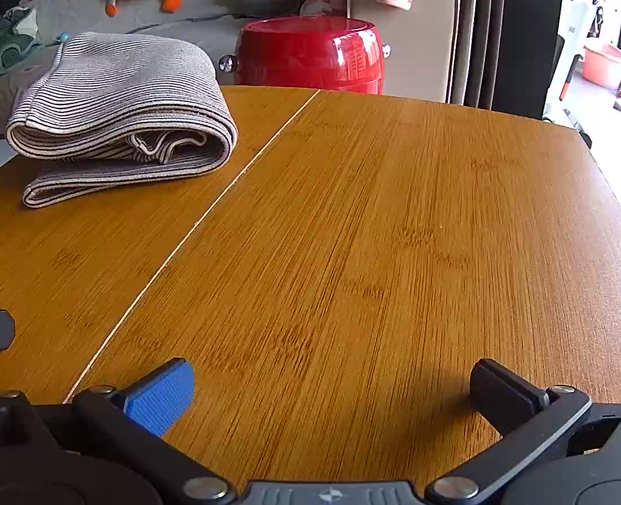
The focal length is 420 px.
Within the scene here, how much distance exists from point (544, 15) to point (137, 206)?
4.521 feet

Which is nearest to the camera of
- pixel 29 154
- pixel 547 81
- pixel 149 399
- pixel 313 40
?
pixel 149 399

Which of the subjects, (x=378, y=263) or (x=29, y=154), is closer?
(x=378, y=263)

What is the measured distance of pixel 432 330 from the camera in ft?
0.56

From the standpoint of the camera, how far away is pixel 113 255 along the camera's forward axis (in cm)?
21.8

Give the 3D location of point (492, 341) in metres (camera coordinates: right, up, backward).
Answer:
(0.077, -0.037, -0.165)

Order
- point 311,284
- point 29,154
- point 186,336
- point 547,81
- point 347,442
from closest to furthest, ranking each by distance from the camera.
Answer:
point 347,442 → point 186,336 → point 311,284 → point 29,154 → point 547,81

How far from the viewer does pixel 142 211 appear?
9.85 inches

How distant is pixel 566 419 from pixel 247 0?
1.53m

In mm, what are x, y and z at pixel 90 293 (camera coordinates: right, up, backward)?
(-112, -20, -194)

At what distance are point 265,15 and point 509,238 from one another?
1.37 metres

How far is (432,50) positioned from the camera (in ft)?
2.63

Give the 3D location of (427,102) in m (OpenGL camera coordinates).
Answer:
(0.112, 0.147, -0.386)

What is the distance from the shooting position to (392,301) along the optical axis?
18.6 centimetres

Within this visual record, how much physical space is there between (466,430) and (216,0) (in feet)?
5.40

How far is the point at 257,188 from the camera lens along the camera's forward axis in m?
0.26

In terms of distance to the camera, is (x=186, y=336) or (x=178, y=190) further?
(x=178, y=190)

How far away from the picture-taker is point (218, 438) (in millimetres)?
136

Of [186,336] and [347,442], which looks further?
[186,336]

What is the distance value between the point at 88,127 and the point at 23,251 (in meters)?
0.09

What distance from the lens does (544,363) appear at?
0.503 ft

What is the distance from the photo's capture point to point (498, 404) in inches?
4.25

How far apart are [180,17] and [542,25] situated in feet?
4.28
